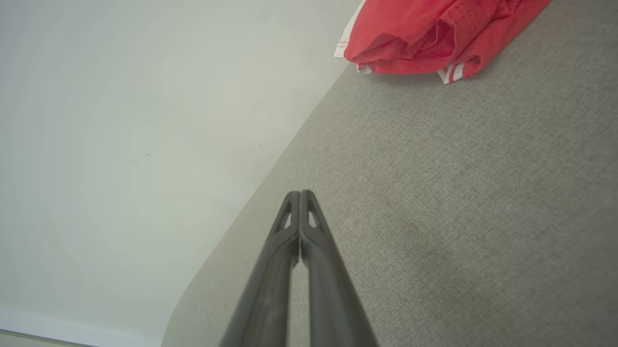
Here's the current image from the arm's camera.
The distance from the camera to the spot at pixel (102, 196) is 64.2 cm.
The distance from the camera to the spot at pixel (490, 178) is 14.3 cm.
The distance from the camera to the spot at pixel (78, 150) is 56.2 cm.
